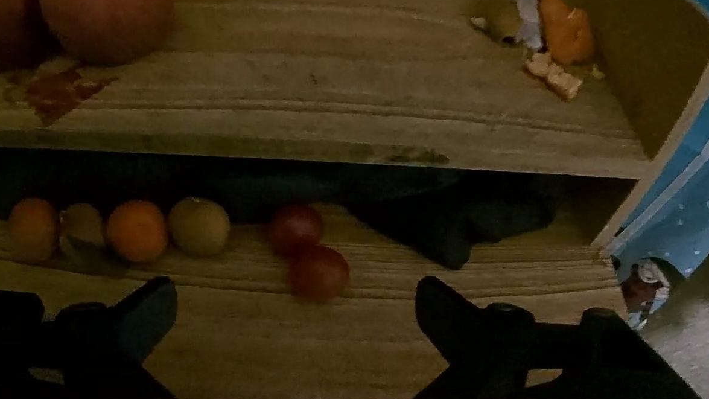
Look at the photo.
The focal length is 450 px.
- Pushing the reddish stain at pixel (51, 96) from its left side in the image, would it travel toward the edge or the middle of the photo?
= the middle
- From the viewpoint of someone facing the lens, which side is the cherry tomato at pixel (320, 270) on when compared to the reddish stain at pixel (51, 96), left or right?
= left
